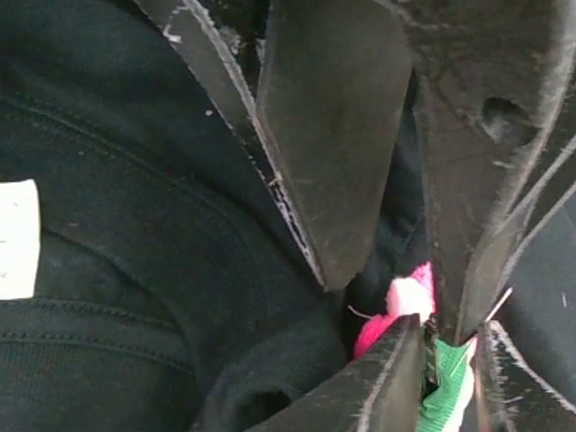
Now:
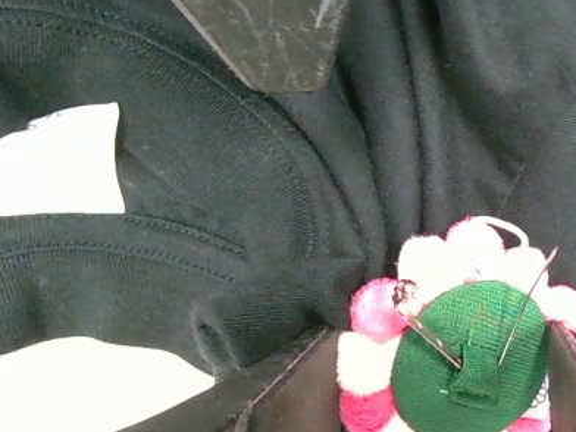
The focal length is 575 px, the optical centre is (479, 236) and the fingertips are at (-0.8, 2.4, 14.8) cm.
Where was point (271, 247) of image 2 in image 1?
[207, 317]
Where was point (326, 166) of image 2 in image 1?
[269, 233]
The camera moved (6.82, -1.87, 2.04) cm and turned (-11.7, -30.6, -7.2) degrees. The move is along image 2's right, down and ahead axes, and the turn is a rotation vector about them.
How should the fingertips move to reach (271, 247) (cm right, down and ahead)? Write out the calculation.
Same point in image 1: (207, 317)
Lens distortion: small
Without the rotation = (207, 317) rotated by (11.7, 30.6, 7.2) degrees = (533, 182)
Disparity in x = 533 − 271 = 262 px
Pixels from centre = 533 − 479 = 54 px
Depth = (focal length × move right − pixels from centre × move ahead) / disparity = (575 × 6.82 − 54 × 2.04) / 262 = (3921.5 − 110.16) / 262 = 3811.34 / 262 = 14.5 cm
Right of the camera = (x − centre x) × depth / focal length = (271 − 479) × 14.5 / 575 = -5.2 cm
Down from the camera = (y − centre y) × depth / focal length = (247 − 236) × 14.5 / 575 = 0.3 cm
Offset = (right, down, depth) − fingertips = (-5.2, 0.3, 14.5) − (-0.8, 2.4, 14.8) = (-4.4, -2.1, -0.3) cm
Is that point where the fingertips would close? maybe
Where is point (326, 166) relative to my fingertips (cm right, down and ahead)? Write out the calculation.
Same point in image 1: (269, 233)
Lens distortion: small
Without the rotation = (269, 233) rotated by (11.7, 30.6, 7.2) degrees = (595, 107)
Disparity in x = 595 − 326 = 269 px
Pixels from centre = 595 − 479 = 116 px
Depth = (focal length × move right − pixels from centre × move ahead) / disparity = (575 × 6.82 − 116 × 2.04) / 269 = (3921.5 − 236.64) / 269 = 3684.86 / 269 = 13.7 cm
Right of the camera = (x − centre x) × depth / focal length = (326 − 479) × 13.7 / 575 = -3.6 cm
Down from the camera = (y − centre y) × depth / focal length = (166 − 236) × 13.7 / 575 = -1.7 cm
Offset = (right, down, depth) − fingertips = (-3.6, -1.7, 13.7) − (-0.8, 2.4, 14.8) = (-2.8, -4.1, -1.1) cm
Is that point where the fingertips would close? no
